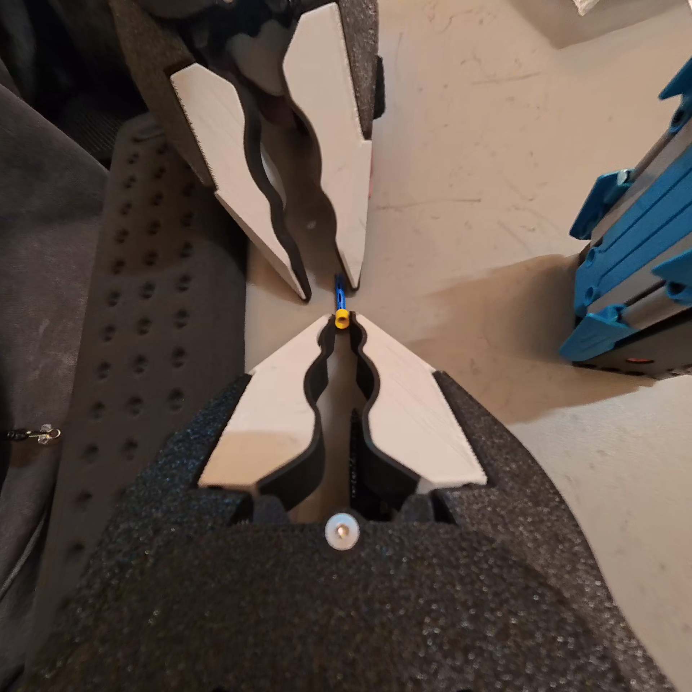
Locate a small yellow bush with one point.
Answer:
(342, 321)

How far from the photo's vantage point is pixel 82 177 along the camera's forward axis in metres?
0.215

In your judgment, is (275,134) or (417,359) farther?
(275,134)

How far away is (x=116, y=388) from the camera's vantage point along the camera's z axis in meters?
0.152

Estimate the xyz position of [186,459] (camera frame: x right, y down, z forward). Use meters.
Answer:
(-0.037, 0.027, 0.068)

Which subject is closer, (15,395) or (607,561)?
(607,561)

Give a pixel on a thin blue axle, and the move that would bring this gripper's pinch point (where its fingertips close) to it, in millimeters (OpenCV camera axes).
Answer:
(340, 294), offset (-2, -13, 4)

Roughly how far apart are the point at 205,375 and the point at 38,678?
113 millimetres

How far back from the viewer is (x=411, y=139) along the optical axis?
6.98 inches

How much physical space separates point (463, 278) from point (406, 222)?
0.154 feet

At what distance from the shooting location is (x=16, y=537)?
0.179 metres

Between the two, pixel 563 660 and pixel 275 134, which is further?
pixel 275 134

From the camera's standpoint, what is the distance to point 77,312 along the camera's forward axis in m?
0.218

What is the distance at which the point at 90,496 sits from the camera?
13.9 cm

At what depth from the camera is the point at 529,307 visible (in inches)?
5.40

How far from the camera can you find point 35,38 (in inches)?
8.46

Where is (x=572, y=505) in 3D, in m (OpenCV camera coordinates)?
(0.089, 0.062, 0.114)

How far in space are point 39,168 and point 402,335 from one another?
10.67 inches

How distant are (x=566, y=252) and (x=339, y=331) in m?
0.117
